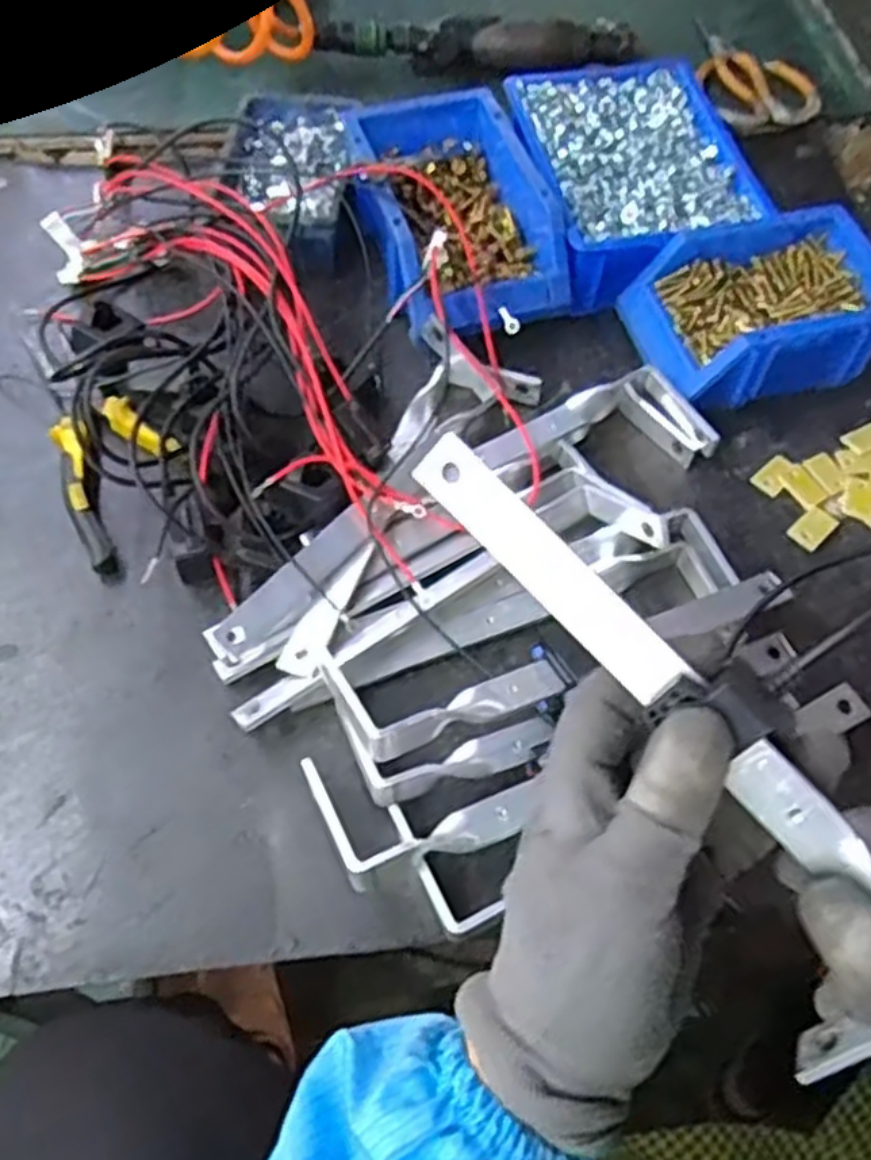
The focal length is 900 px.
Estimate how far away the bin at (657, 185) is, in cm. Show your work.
Edge pixels: (531, 73), (605, 308)
Physical size ~ 18.3 cm
Size in the image = sqrt((605 - 531)**2 + (308 - 73)**2) = 246 px
Depth = focal length * physical size / size in the image = 900 * 18.3 / 246 = 67.0 cm
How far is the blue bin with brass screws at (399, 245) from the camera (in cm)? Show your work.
Edge pixels: (429, 95), (472, 333)
Physical size ~ 17.0 cm
Size in the image = sqrt((472 - 429)**2 + (333 - 95)**2) = 242 px
Depth = focal length * physical size / size in the image = 900 * 17.0 / 242 = 63.2 cm
